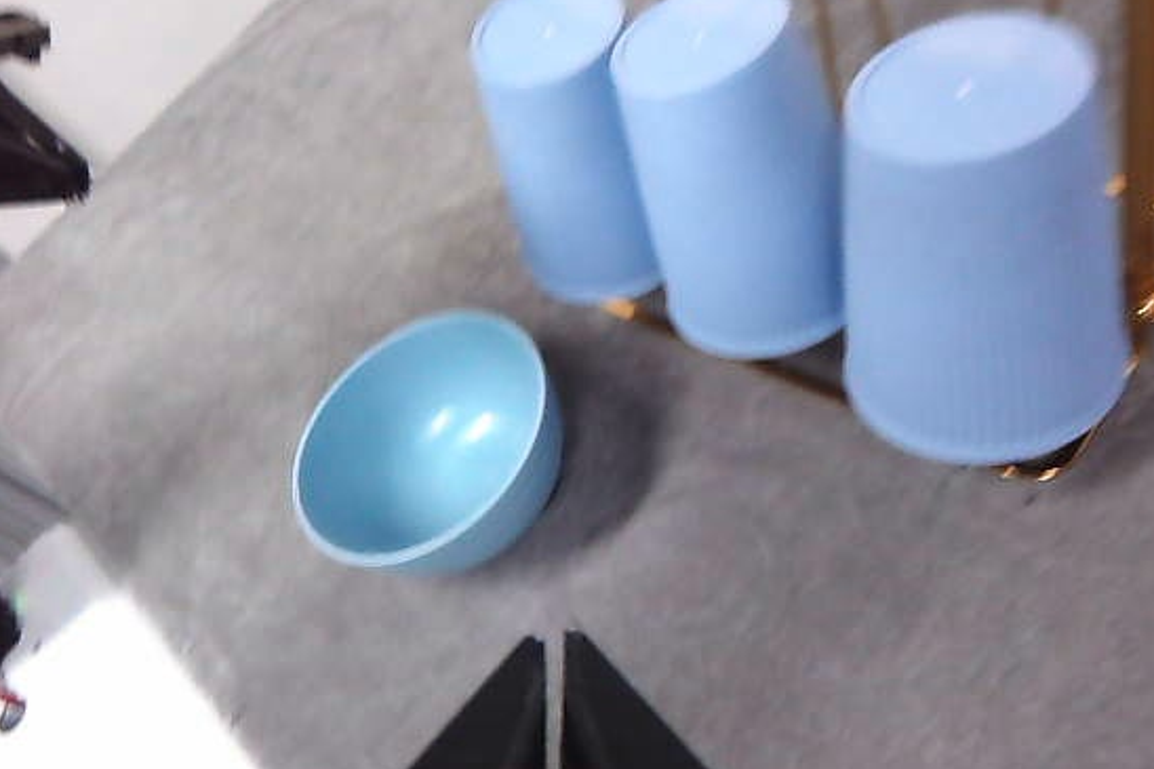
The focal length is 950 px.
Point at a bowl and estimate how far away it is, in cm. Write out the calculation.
Pixel: (428, 443)
Endpoints: (297, 442), (563, 442)
Apparent size = 563 - 297 = 266 px
True size ≈ 11.7 cm
Distance = focal length * true size / apparent size = 950 * 11.7 / 266 = 41.8 cm
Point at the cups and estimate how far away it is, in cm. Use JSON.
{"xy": [965, 232], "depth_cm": 23.6}
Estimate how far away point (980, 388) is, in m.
0.271
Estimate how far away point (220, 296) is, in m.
0.622
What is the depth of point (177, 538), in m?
0.508
